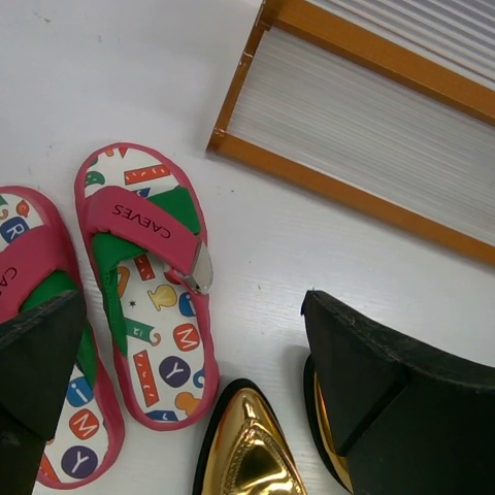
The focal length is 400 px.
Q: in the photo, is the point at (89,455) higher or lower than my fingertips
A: lower
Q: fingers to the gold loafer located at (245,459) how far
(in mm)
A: 233 millimetres
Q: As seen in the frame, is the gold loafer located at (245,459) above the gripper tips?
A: no
